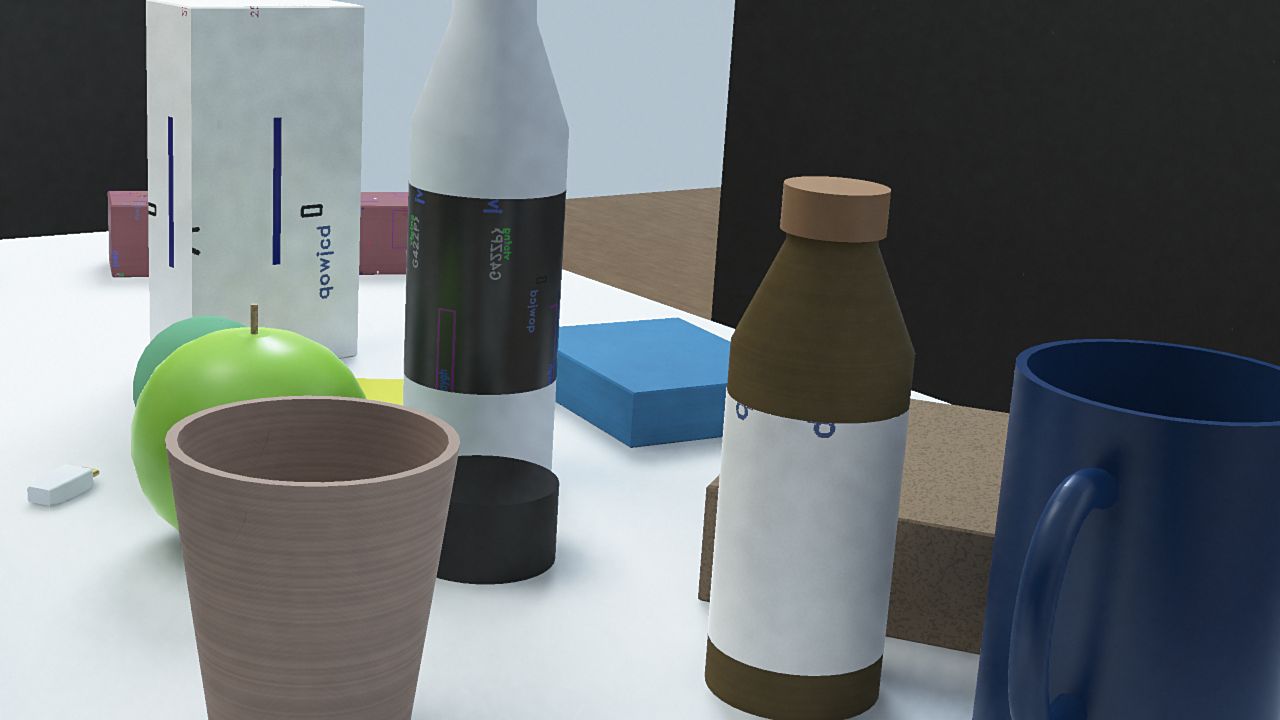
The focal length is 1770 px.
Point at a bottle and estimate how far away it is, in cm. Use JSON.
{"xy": [811, 466], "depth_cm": 49.1}
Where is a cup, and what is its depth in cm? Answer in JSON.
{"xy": [311, 554], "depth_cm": 43.6}
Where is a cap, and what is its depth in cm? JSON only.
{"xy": [499, 521], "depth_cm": 59.0}
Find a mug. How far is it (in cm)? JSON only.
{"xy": [1142, 542], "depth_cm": 44.9}
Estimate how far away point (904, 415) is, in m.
0.501
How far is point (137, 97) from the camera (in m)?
1.296
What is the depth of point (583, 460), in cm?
72.7
